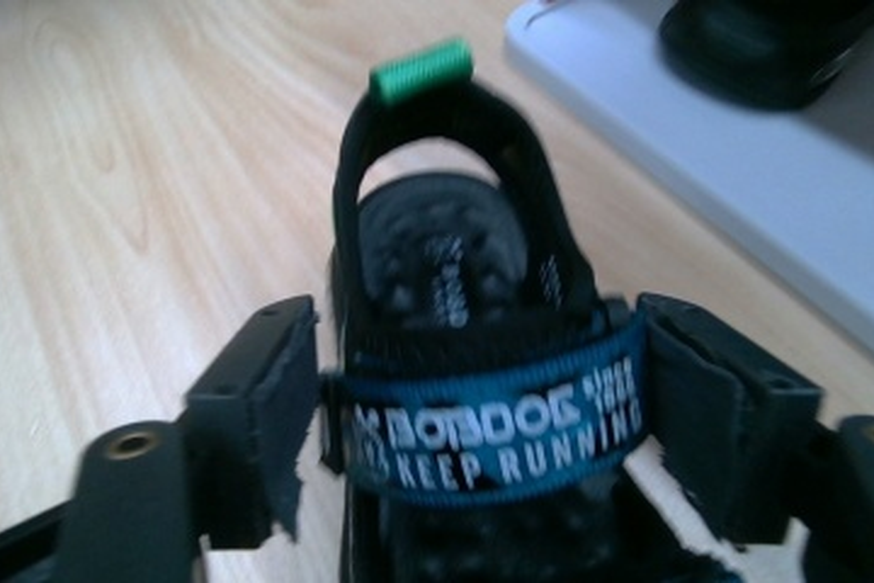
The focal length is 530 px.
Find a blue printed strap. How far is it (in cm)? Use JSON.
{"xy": [474, 440], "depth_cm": 7.5}
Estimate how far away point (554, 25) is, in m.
0.25
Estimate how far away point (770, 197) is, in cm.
19.3
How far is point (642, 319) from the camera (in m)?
0.09
